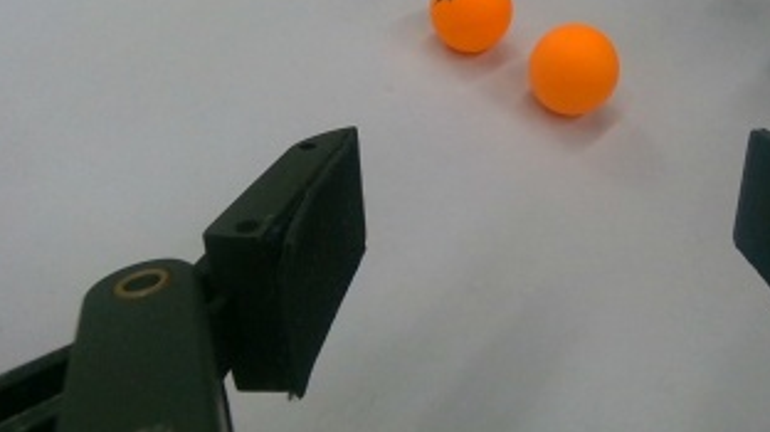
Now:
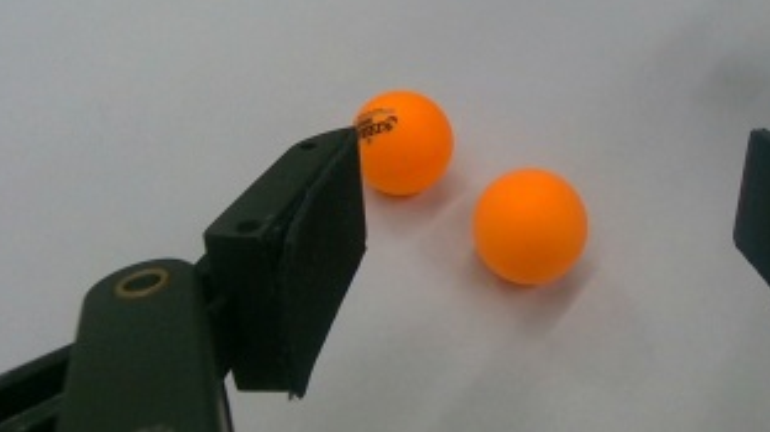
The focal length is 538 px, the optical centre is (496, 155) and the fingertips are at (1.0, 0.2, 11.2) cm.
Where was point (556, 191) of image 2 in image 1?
[597, 42]
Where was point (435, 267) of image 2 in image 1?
[495, 104]
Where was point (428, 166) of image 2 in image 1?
[493, 28]
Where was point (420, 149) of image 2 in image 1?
[488, 13]
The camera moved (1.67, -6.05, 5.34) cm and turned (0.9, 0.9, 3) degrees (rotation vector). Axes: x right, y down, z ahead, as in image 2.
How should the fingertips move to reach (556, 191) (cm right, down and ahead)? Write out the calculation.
Same point in image 1: (597, 42)
Lens distortion: small
With the camera's turn undone = (597, 42) rotated by (-0.9, -0.9, -3) degrees = (582, 46)
Shift in y = 46 - 191 = -145 px
Pixels from centre = 46 - 155 = -109 px
Depth = (focal length × move down - pixels from centre × move ahead) / shift = (538 × (-6.05) - (-109) × 5.34) / (-145) = (-3254.9 - (-582.06)) / (-145) = -2672.84 / (-145) = 18.4 cm
Right of the camera = (x - centre x) × depth / focal length = (556 - 496) × 18.4 / 538 = 2.1 cm
Down from the camera = (y - centre y) × depth / focal length = (191 - 155) × 18.4 / 538 = 1.2 cm
Offset = (right, down, depth) - fingertips = (2.1, 1.2, 18.4) - (1.0, 0.2, 11.2) = (1.1, 1.0, 7.2) cm
If I closed now, would that point be between the fingertips? no
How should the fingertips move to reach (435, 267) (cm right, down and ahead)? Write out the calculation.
Same point in image 1: (495, 104)
Lens distortion: small
With the camera's turn undone = (495, 104) rotated by (-0.9, -0.9, -3) degrees = (484, 113)
Shift in y = 113 - 267 = -154 px
Pixels from centre = 113 - 155 = -42 px
Depth = (focal length × move down - pixels from centre × move ahead) / shift = (538 × (-6.05) - (-42) × 5.34) / (-154) = (-3254.9 - (-224.28)) / (-154) = -3030.62 / (-154) = 19.7 cm
Right of the camera = (x - centre x) × depth / focal length = (435 - 496) × 19.7 / 538 = -2.2 cm
Down from the camera = (y - centre y) × depth / focal length = (267 - 155) × 19.7 / 538 = 4.1 cm
Offset = (right, down, depth) - fingertips = (-2.2, 4.1, 19.7) - (1.0, 0.2, 11.2) = (-3.2, 3.9, 8.5) cm
If I closed now, would that point be between the fingertips? no
